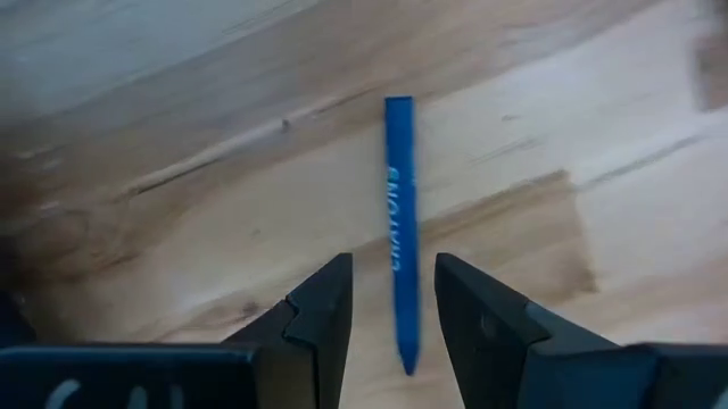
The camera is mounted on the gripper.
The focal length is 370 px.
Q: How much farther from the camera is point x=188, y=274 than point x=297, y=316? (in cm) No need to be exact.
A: 5 cm
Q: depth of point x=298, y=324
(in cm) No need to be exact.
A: 6 cm
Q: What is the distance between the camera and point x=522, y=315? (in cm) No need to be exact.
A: 7 cm
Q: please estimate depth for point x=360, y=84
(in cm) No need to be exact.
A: 10 cm
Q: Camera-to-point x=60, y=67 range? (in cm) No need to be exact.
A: 10 cm
